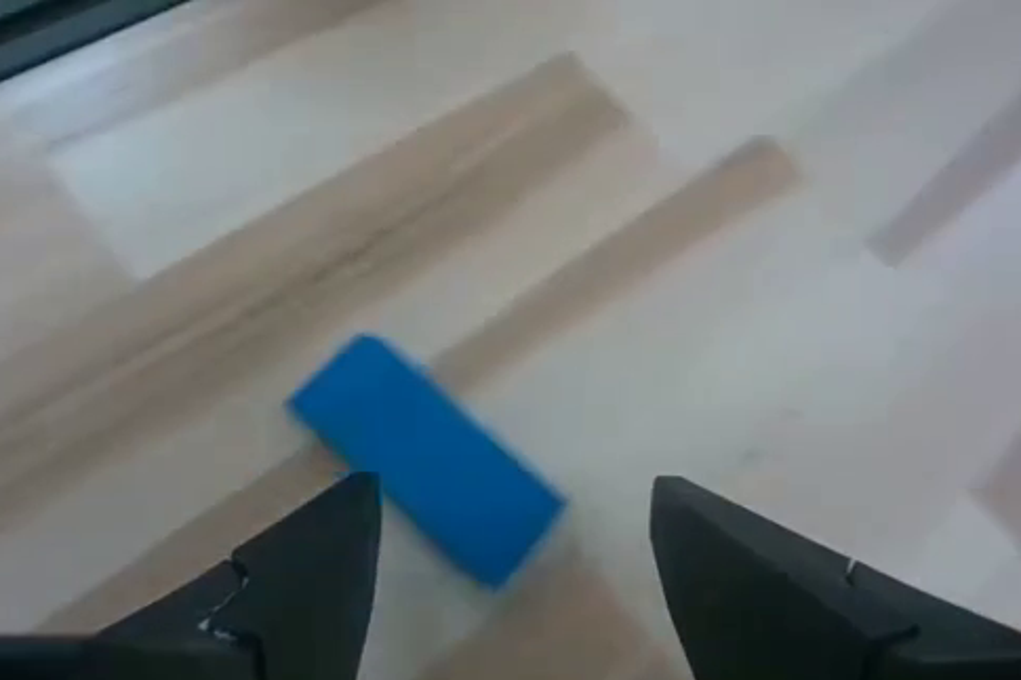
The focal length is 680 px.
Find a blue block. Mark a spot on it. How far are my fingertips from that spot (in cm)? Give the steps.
Where the fingertips would meet: pixel (520, 500), depth ≈ 10.9 cm
Blue block: pixel (373, 403), depth ≈ 12.6 cm
Forward = object depth - fingertip depth = 12.6 - 10.9 = 1.7 cm
Right of the fingertips ≈ -2.5 cm
Down from the fingertips ≈ -1.5 cm
Total distance = √(forward² + right² + down²) = √(1.7² + (-2.5)² + (-1.5)²) = 3.4 cm
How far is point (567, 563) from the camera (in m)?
0.123
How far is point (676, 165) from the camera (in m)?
0.156
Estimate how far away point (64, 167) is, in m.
0.133
